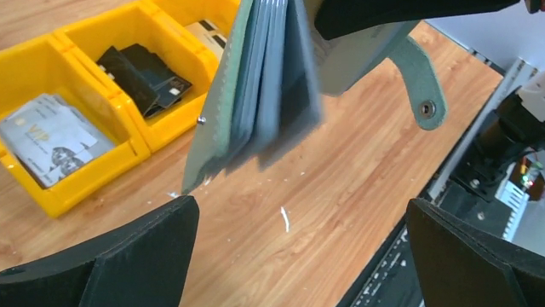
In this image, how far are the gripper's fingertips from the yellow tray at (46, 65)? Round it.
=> Roughly 44 cm.
